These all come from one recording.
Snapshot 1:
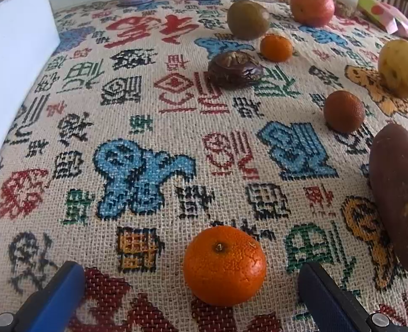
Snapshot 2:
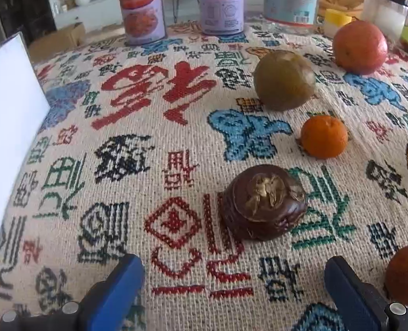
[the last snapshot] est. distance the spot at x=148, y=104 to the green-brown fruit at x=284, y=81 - 11 cm
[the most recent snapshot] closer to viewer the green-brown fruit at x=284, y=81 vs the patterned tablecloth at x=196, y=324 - the patterned tablecloth
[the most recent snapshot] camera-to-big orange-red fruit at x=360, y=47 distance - 20 cm
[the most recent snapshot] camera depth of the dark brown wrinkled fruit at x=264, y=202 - 11 cm
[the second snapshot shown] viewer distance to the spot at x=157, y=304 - 10 cm
